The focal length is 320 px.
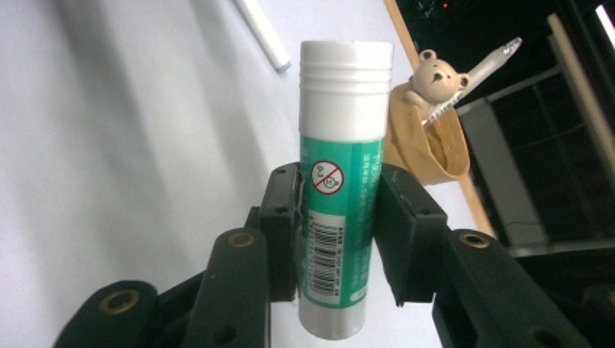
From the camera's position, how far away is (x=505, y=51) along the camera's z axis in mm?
223

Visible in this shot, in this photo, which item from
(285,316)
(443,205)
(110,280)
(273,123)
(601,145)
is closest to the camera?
(110,280)

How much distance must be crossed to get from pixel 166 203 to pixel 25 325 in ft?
0.217

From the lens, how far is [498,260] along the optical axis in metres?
0.063

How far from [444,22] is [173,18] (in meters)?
1.976

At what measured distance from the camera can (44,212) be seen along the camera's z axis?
0.405ft

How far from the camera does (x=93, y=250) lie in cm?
13.1

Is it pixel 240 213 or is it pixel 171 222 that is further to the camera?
pixel 240 213

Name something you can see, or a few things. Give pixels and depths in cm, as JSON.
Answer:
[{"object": "glue stick", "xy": [341, 189], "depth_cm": 8.9}]

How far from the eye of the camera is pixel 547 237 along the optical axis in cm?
150.1

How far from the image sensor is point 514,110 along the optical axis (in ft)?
4.785

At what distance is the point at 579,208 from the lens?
54.65 inches

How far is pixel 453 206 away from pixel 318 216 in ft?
1.072

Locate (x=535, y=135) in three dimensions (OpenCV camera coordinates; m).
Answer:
(1.045, -0.174, 1.429)

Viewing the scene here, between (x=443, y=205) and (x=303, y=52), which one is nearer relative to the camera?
(x=303, y=52)

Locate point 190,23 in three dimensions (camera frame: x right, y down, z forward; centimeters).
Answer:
(-7.3, -9.5, 19.8)

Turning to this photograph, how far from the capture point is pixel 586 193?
135.7 cm

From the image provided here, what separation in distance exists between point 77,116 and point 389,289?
0.760 feet
